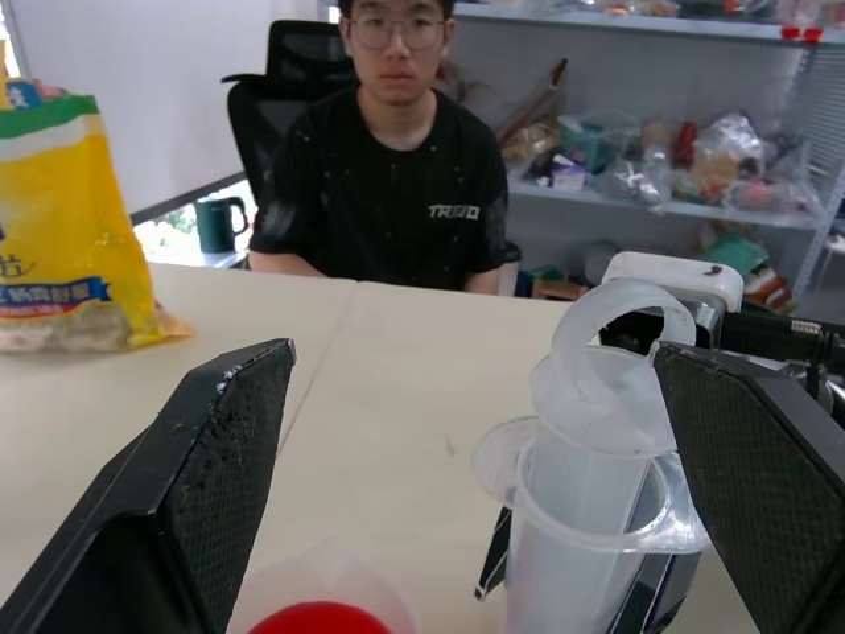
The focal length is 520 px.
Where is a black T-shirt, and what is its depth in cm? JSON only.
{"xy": [390, 171], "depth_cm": 90.6}
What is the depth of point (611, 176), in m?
1.49
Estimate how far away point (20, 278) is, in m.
0.45
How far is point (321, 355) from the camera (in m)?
0.56
